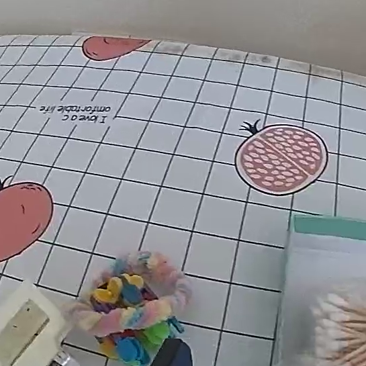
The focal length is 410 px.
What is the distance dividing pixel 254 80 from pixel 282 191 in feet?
0.398

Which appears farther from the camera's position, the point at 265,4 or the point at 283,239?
the point at 265,4

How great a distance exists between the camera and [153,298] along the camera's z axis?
0.207 m

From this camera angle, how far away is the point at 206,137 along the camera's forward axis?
30.7 cm

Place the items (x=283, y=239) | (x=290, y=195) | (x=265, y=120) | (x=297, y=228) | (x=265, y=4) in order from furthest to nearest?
(x=265, y=4)
(x=265, y=120)
(x=290, y=195)
(x=283, y=239)
(x=297, y=228)

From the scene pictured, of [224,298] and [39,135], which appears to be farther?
[39,135]

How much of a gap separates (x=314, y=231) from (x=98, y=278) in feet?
0.427

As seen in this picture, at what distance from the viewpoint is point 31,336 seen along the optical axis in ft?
0.626

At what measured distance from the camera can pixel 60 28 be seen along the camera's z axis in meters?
0.497

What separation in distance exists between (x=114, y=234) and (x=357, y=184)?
169mm

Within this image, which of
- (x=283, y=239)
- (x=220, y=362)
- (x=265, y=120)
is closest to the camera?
(x=220, y=362)

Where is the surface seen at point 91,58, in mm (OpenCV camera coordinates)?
(-94, -120, 384)

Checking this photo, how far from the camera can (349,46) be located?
1.329ft

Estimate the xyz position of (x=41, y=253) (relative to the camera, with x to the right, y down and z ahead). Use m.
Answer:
(-0.094, 0.042, 0.255)

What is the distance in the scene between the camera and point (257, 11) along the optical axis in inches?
16.31

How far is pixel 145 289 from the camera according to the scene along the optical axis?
0.689 ft

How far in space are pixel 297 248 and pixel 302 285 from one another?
0.91 inches

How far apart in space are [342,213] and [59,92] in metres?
0.260

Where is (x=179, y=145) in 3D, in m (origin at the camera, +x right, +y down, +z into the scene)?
(-0.003, -0.027, 0.303)

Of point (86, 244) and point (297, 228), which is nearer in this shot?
point (297, 228)

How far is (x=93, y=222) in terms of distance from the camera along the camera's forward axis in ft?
0.876

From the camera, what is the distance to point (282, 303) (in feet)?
0.625

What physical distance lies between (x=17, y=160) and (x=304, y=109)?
23.2cm
